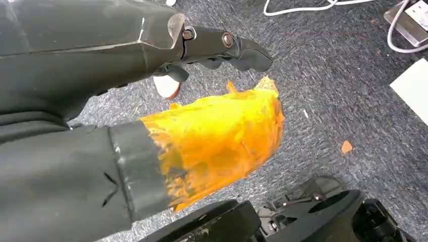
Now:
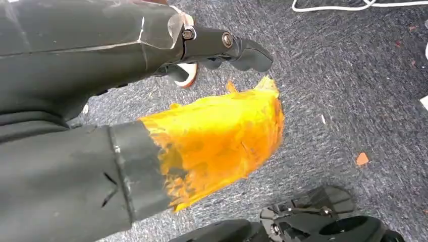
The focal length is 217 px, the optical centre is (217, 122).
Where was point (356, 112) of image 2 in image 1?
[335, 103]
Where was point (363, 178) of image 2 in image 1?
[350, 165]
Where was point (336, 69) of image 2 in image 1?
[312, 65]
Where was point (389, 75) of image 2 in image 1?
[359, 66]
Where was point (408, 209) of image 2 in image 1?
[394, 189]
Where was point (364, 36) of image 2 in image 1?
[332, 32]
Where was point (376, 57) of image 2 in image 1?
[345, 50]
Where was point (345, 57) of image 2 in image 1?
[318, 53]
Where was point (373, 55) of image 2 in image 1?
[343, 49]
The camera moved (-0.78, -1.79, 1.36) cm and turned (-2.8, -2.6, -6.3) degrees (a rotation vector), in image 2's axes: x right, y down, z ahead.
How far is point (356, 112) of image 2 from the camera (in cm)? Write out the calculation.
Same point in image 1: (335, 103)
Lens distortion: small
Corrected for the turn = (335, 103) rotated by (2.8, 2.6, 6.3) degrees = (351, 106)
Shift in y = 106 − 112 = -6 px, too small to triangulate
Depth ≈ 55.8 cm
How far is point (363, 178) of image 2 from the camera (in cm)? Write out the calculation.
Same point in image 1: (350, 165)
Lens distortion: small
Corrected for the turn = (350, 165) rotated by (2.8, 2.6, 6.3) degrees = (357, 170)
Shift in y = 170 − 178 = -8 px, too small to triangulate
Depth ≈ 53.8 cm
